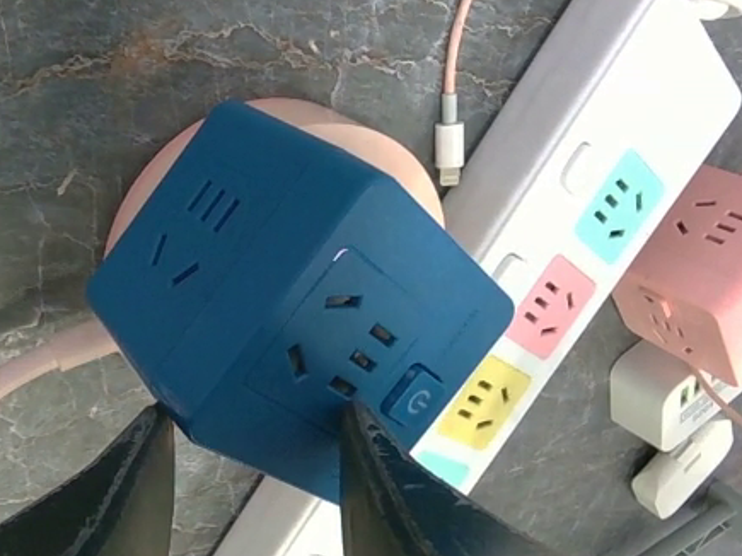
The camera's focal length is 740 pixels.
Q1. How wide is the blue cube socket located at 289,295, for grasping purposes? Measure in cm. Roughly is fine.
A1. 7 centimetres.

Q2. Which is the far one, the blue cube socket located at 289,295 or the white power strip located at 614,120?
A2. The white power strip.

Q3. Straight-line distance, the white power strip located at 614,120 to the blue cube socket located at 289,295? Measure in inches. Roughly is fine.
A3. 7 inches.

